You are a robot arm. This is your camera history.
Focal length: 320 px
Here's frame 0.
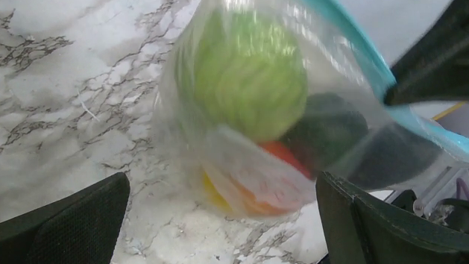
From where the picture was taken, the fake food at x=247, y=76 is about 16.5 centimetres away.
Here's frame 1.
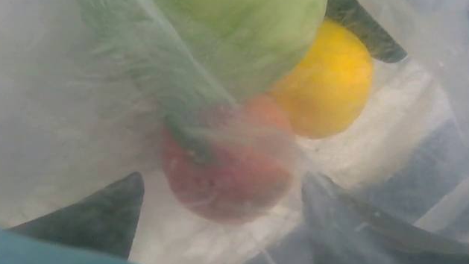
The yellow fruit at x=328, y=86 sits 17.3 centimetres from the camera.
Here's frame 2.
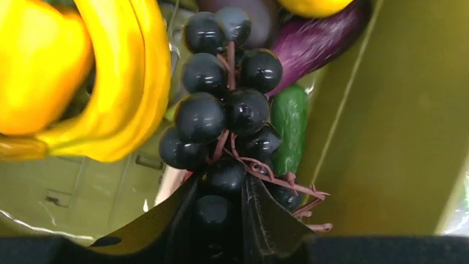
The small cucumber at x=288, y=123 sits 11.6 centimetres from the gripper's fingertips.
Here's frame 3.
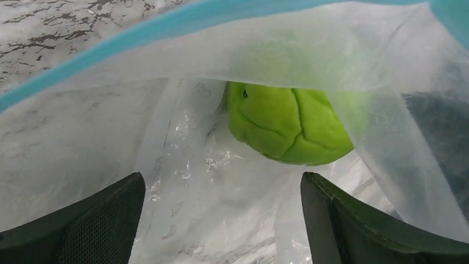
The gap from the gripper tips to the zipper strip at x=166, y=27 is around 7.4 centimetres.
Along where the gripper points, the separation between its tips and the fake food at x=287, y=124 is 1.9 centimetres.
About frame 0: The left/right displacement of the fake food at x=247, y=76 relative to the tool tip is 1.3 centimetres to the right.
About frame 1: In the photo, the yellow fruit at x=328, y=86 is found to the right of the gripper.
